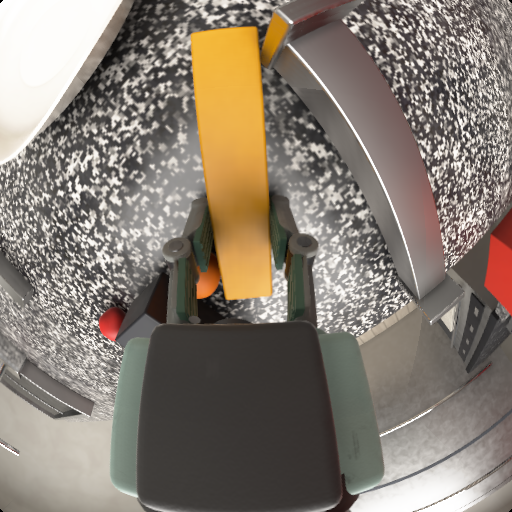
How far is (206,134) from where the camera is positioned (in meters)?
0.100

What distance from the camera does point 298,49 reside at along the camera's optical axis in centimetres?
6.3

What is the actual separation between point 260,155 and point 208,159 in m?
0.028

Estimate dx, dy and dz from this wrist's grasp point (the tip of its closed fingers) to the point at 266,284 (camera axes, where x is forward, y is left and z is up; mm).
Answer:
(21, -17, -41)

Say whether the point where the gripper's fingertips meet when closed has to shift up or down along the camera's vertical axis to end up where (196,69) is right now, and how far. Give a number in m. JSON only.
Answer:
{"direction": "up", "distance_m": 0.076}

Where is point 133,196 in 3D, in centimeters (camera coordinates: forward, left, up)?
(13.7, 8.9, 4.3)

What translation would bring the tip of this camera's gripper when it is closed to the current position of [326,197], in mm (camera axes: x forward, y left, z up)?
(14, -61, 22)

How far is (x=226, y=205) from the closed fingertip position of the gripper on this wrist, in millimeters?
17

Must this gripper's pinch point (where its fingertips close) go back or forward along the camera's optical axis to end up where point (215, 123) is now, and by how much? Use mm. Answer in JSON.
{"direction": "back", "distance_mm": 37}

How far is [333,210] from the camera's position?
0.154 metres

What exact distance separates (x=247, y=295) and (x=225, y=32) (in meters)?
0.172

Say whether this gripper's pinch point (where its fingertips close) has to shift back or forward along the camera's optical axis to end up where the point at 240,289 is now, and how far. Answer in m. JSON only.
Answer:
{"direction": "forward", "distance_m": 0.022}

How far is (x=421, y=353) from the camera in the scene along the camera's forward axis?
1.401m

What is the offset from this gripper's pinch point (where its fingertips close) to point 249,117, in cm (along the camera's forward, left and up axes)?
(-3.7, -0.6, 5.2)

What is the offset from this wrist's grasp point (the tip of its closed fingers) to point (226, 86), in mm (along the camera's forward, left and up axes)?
(-48, 6, 67)

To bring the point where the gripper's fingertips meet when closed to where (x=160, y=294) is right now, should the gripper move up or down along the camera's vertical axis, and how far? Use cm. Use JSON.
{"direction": "down", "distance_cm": 5.0}

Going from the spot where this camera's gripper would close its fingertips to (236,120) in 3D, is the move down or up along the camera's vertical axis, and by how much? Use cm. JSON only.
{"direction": "up", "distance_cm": 5.0}

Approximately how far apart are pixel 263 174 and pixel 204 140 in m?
0.038

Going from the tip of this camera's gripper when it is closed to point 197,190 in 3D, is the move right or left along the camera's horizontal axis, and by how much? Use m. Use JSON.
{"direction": "left", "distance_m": 0.030}

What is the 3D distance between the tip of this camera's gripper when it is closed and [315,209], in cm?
5.8
